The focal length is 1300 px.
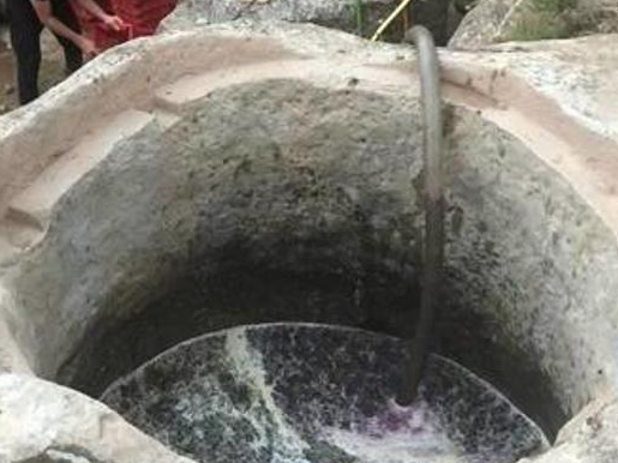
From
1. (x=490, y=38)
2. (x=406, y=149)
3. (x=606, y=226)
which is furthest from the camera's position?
(x=490, y=38)

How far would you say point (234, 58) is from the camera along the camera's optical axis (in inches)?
165

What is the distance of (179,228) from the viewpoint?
4431 mm

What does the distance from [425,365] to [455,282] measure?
31 centimetres

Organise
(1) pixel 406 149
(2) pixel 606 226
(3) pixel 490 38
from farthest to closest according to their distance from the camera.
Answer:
(3) pixel 490 38 → (1) pixel 406 149 → (2) pixel 606 226

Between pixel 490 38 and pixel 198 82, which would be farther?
pixel 490 38

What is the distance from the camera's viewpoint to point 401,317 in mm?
4776

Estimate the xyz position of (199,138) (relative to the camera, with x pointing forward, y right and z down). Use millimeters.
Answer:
(4185, -354, -302)

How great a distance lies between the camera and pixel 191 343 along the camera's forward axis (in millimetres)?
4759

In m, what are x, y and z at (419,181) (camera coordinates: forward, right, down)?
(4.34, 0.37, -0.17)

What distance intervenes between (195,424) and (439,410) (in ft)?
2.79

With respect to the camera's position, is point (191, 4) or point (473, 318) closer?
point (473, 318)

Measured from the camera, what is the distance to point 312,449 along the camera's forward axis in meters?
4.36

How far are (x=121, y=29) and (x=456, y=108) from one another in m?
2.72

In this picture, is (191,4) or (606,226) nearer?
(606,226)

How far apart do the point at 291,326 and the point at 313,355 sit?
0.55 feet

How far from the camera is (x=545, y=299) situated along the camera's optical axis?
13.4ft

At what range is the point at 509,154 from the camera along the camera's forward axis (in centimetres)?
394

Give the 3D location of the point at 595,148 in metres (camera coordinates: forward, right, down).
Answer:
(3.72, 0.81, -0.24)

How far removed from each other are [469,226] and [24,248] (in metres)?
1.49

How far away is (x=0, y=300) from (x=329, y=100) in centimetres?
130

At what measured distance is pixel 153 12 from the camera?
643cm

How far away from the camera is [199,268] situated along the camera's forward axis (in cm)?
464
